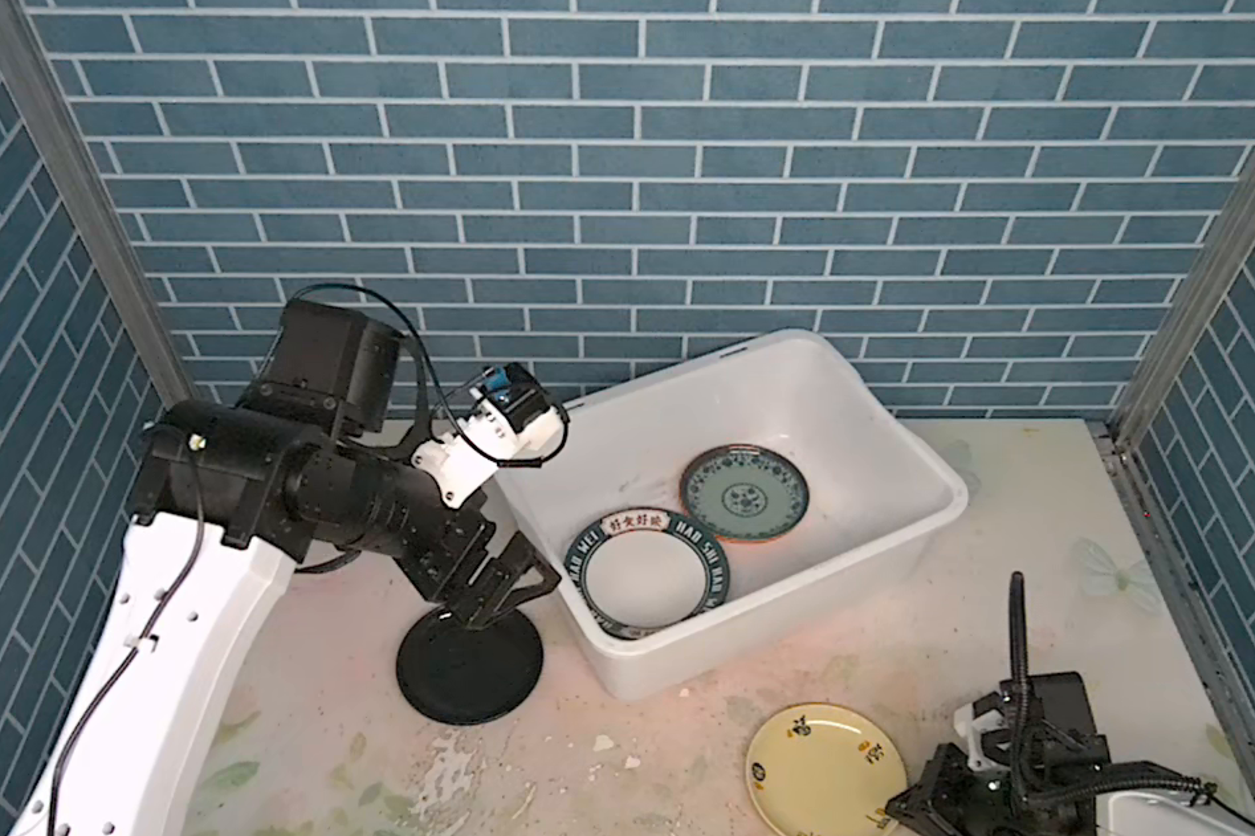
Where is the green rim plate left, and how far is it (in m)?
(642, 574), 1.068 m
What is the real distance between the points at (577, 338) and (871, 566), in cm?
46.6
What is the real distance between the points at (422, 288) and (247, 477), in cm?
70.7
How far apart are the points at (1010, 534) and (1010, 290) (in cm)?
28.2
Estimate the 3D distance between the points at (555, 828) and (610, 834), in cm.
5.1
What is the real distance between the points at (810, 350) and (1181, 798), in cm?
64.8
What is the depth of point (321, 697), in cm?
99.5
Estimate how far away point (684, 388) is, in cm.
107.5
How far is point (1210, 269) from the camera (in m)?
1.076
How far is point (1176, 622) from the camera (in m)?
1.069
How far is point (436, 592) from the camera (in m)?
0.599
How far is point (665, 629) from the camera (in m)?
0.868
